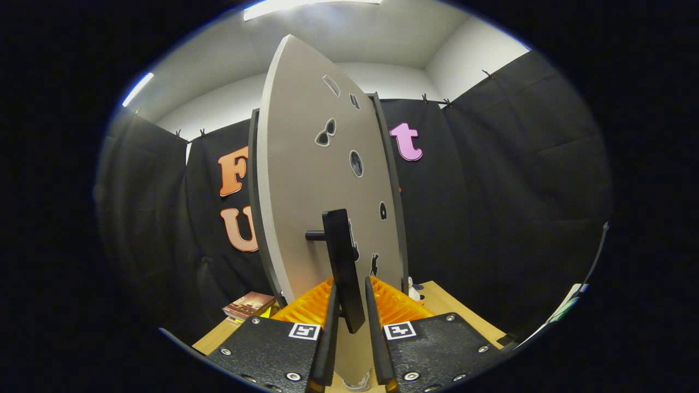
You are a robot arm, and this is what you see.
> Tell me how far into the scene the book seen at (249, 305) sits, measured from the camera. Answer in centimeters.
56.2 cm
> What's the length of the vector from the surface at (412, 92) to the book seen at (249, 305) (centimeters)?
190.7 cm
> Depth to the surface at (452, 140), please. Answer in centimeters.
93.7 cm
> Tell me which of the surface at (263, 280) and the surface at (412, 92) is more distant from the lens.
the surface at (412, 92)
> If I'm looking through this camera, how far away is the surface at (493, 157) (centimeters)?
70.4 cm
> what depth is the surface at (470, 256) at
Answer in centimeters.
93.1 cm
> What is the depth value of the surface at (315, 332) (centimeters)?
6.1 cm
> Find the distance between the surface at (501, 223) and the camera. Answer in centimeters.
71.0 cm
